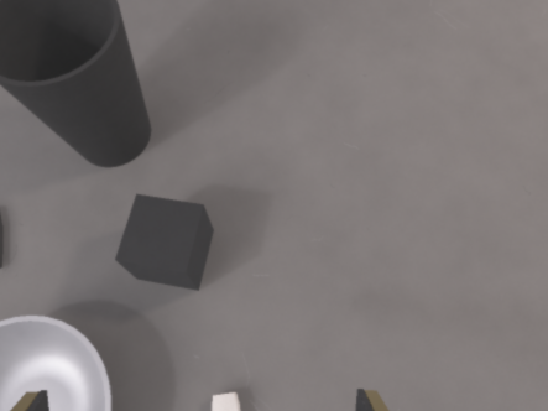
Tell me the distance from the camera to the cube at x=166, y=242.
~9.9 inches
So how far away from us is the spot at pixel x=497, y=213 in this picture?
~11.9 inches
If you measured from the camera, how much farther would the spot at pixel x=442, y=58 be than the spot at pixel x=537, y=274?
~2.8 inches
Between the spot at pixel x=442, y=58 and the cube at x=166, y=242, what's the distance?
~9.9 inches
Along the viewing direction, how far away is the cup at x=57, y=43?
~11.2 inches
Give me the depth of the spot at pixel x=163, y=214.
~10.2 inches
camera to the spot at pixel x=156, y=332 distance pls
~10.7 inches
